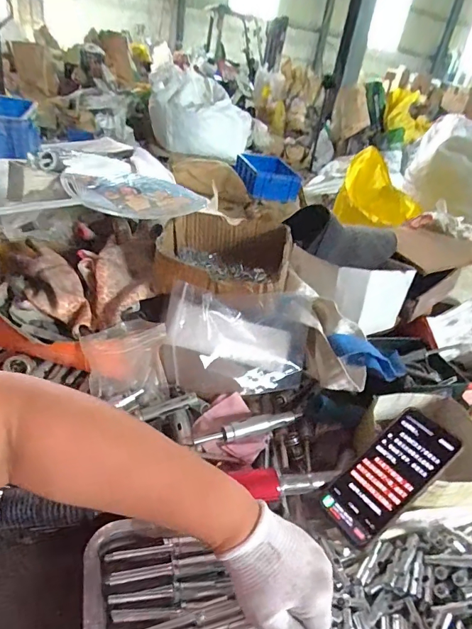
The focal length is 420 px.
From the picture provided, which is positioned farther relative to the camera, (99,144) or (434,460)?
(99,144)

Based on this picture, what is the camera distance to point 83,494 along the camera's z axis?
316 mm

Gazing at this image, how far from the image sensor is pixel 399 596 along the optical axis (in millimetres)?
385

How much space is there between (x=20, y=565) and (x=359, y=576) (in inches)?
13.37

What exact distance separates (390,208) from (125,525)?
156.1 cm

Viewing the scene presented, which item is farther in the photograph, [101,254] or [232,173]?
[232,173]

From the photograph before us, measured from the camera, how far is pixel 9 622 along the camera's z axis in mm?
340

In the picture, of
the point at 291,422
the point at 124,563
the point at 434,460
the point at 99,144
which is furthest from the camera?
the point at 99,144

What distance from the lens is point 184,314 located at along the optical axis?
534 millimetres

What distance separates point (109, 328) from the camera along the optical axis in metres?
0.525

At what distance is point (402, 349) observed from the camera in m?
0.758

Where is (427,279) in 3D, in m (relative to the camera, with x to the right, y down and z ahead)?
(0.319, -0.052, 0.708)

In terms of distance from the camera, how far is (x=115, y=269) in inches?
22.79

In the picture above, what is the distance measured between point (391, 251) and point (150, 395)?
47.3 centimetres

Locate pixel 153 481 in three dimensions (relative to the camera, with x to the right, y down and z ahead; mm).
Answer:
(-64, 132, 314)

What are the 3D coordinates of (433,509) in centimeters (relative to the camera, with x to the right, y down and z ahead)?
(22.9, 22.7, 45.6)

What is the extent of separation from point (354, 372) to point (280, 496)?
8.02 inches

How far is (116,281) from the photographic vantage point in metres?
0.563

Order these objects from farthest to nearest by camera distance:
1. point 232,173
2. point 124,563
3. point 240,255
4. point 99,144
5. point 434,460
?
1. point 232,173
2. point 99,144
3. point 240,255
4. point 434,460
5. point 124,563

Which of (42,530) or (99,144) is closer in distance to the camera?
(42,530)

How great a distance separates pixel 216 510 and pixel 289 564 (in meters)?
0.070

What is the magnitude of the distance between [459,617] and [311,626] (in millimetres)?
181

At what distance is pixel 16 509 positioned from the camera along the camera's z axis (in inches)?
15.53
